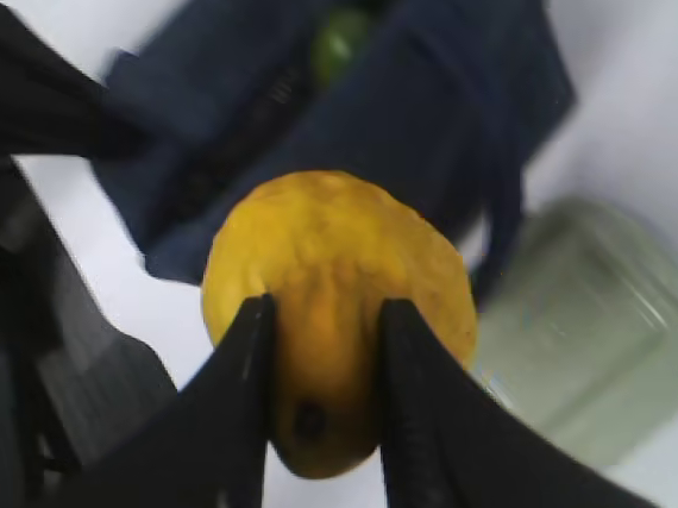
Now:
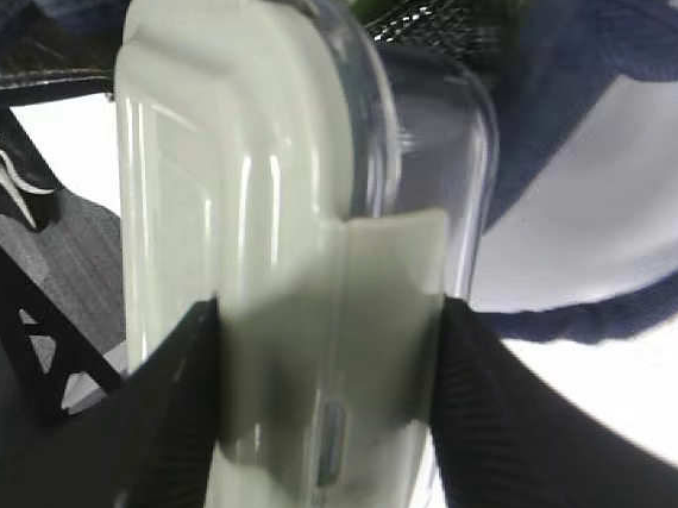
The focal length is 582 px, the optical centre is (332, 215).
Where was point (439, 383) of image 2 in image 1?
on the gripper
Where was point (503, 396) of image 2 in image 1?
on the gripper
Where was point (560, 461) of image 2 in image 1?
on the gripper
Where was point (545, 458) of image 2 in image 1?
on the gripper
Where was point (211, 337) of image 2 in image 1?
on the gripper
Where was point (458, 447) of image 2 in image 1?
on the gripper
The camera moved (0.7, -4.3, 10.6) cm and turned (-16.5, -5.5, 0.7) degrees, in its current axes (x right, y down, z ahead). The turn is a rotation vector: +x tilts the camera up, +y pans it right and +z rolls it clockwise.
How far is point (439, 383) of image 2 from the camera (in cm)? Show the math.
Match in image 1: it moves with the camera, so can't triangulate
Estimated depth ≈ 10.4 cm
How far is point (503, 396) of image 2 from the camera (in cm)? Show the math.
Match in image 1: it moves with the camera, so can't triangulate
Estimated depth ≈ 8.1 cm
